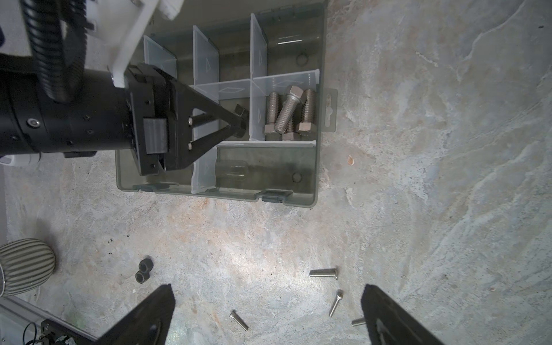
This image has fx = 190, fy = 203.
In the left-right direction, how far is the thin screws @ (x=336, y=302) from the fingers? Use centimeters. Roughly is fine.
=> 10 right
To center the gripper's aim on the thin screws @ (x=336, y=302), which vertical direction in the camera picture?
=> down
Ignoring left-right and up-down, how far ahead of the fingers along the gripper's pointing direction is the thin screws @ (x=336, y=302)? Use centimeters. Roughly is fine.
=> 10
